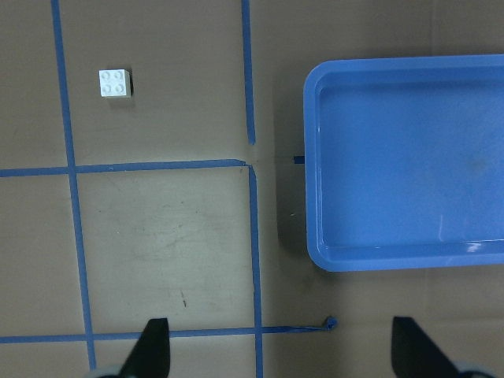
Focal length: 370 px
How far are you from the blue tray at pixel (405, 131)? Measure from the fingertips.
Approximately 15.6 inches.

